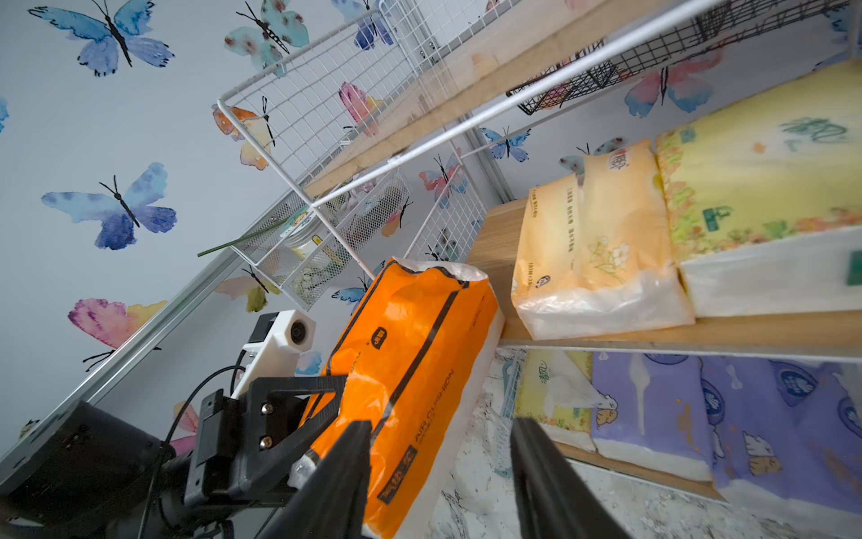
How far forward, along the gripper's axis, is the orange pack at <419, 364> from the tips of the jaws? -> The orange pack at <419, 364> lies ahead of the gripper tips, along the gripper axis, by 64 mm.
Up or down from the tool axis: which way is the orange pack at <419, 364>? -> In the gripper frame, the vertical direction toward the orange pack at <419, 364> is down.
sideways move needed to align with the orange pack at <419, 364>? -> The sideways correction needed to align the end effector with the orange pack at <419, 364> is 9 mm to the left.
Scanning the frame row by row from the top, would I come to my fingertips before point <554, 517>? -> Yes.
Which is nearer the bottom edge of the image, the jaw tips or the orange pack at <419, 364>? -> The jaw tips are closer to the bottom edge than the orange pack at <419, 364>.
